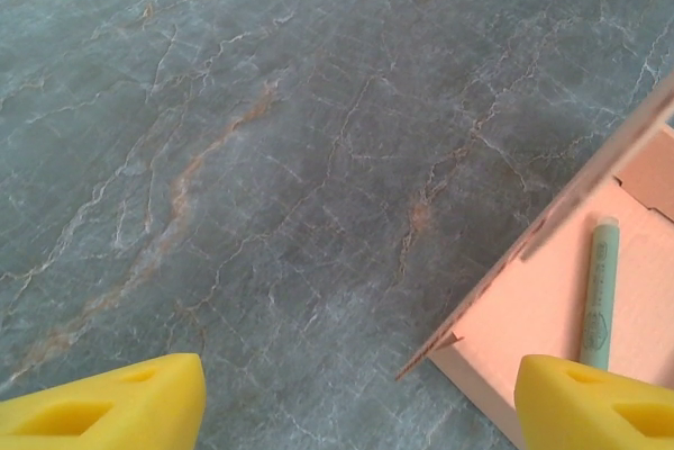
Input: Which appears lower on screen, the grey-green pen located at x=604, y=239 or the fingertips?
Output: The fingertips
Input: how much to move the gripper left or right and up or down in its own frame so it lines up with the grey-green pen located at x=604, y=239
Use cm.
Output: Right 11.9 cm, then down 3.3 cm
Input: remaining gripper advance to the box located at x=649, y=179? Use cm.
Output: Roughly 14.2 cm
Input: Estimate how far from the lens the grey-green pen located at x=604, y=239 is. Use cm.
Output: Roughly 21.3 cm
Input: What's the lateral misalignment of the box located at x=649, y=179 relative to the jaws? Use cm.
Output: Right 14.8 cm
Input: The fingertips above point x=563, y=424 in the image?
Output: Yes
